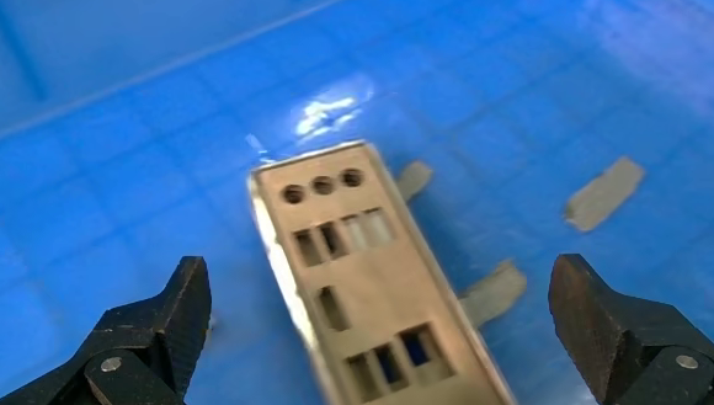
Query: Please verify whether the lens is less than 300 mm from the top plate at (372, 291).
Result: Yes
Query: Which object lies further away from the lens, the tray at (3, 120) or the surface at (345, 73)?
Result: surface at (345, 73)
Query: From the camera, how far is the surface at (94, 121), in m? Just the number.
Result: 0.211
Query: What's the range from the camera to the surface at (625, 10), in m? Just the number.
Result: 0.284
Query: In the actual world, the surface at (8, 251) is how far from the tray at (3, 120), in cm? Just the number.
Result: 5.7
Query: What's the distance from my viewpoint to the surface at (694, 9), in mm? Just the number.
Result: 290
